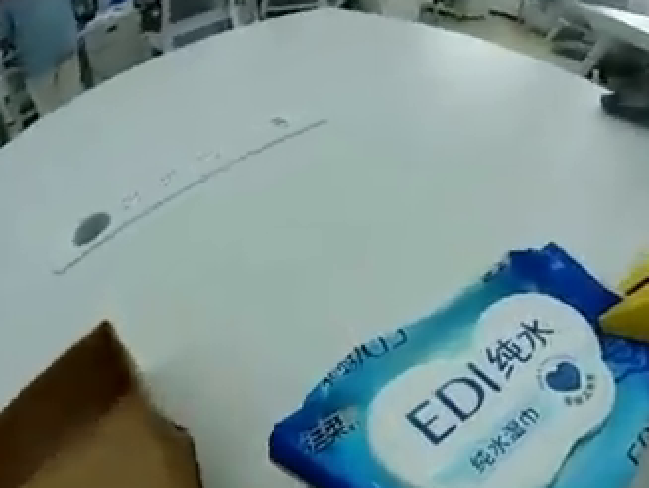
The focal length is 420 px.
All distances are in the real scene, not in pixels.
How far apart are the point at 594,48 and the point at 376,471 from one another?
209.8 cm

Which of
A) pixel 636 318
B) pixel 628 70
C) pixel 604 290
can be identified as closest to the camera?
pixel 636 318

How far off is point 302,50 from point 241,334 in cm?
55.2

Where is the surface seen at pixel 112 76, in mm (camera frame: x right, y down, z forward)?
(-1387, -1128, 2286)

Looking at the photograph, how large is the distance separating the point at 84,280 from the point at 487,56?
628 mm

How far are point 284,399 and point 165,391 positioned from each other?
0.072 meters

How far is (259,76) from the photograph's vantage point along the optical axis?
1.846 feet

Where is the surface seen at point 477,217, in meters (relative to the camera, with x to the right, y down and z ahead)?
(0.110, -0.022, 0.292)

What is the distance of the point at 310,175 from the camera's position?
34.9 cm

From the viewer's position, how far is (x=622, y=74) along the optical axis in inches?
58.78

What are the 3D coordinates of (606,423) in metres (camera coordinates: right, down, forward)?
(0.108, 0.066, 0.124)

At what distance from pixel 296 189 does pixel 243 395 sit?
178 mm

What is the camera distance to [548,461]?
4.73 inches

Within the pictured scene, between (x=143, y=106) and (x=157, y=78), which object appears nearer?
(x=143, y=106)

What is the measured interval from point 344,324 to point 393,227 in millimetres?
89

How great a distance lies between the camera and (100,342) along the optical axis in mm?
194

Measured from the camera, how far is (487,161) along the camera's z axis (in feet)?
1.148

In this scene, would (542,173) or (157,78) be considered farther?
(157,78)

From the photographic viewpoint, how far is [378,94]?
473 mm

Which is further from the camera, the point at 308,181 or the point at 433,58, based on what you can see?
the point at 433,58

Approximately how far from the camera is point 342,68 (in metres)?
0.555

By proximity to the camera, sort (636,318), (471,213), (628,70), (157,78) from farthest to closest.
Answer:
(628,70) > (157,78) > (471,213) > (636,318)

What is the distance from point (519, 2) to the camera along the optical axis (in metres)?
3.442
